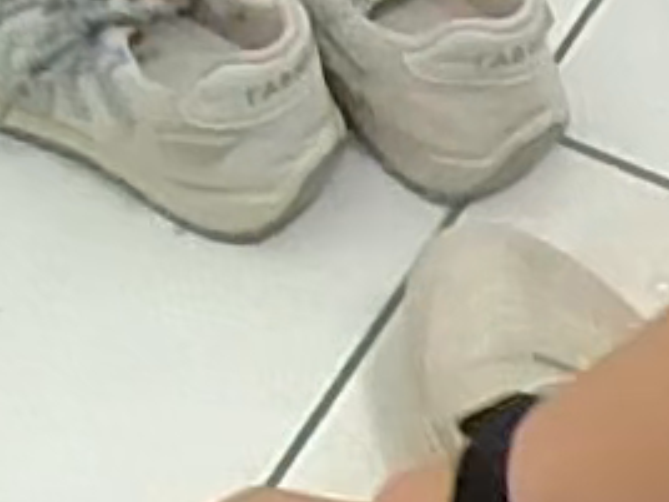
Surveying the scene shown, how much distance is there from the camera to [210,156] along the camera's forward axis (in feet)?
2.083

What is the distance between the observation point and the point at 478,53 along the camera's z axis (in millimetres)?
619

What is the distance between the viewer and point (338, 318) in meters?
0.673

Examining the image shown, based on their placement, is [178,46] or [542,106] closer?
[542,106]

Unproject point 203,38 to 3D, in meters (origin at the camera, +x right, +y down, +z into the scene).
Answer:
(-0.057, -0.092, 0.702)

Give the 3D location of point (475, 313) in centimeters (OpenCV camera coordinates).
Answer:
(5.1, 2.2, 56.5)

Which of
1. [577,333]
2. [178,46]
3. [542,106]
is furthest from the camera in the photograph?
[178,46]

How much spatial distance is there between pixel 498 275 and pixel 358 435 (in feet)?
0.282

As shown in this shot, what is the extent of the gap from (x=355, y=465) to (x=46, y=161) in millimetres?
208

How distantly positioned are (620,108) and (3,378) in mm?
328

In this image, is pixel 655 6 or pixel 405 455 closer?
pixel 405 455

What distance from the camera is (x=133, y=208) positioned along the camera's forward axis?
26.96 inches

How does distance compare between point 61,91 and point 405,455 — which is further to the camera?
point 61,91

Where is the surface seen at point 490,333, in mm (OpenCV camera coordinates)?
(56, 29, 560)

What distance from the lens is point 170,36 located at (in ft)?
2.303

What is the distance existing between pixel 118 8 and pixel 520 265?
20.7 cm

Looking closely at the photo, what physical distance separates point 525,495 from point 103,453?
11.98 inches

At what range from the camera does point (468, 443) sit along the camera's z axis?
1.349 ft

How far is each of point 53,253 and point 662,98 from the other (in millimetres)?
310

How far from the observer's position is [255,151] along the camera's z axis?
639mm

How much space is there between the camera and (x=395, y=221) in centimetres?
68.9

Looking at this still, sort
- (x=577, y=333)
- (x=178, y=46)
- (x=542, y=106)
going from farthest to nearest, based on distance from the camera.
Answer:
(x=178, y=46) → (x=542, y=106) → (x=577, y=333)

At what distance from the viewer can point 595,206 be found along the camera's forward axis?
665mm
